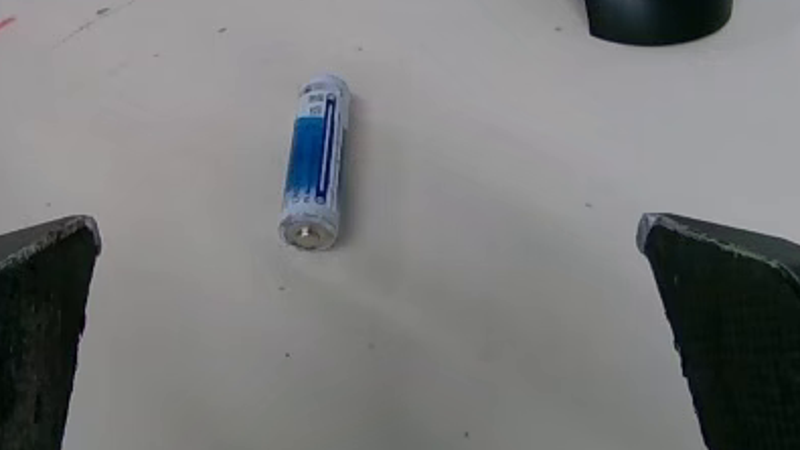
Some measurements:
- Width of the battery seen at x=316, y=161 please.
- Best guess: 1.3 cm.
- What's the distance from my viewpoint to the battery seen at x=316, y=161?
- That's 18.8 cm.
